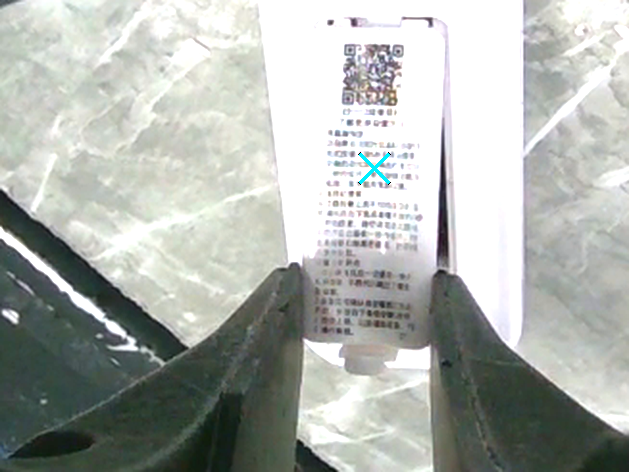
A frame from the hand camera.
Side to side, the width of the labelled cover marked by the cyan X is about 2 cm.
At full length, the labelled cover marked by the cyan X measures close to 6 cm.
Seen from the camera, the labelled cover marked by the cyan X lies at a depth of 14 cm.
